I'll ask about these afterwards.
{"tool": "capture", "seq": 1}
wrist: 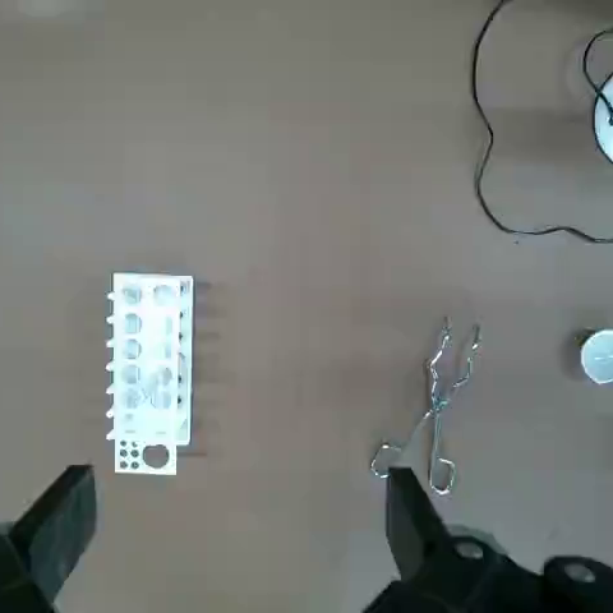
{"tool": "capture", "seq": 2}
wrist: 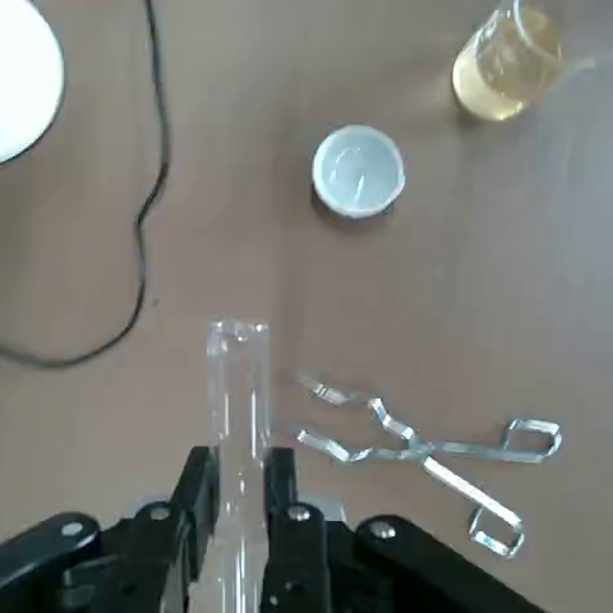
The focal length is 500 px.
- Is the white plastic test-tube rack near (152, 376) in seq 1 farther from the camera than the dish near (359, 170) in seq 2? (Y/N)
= Y.
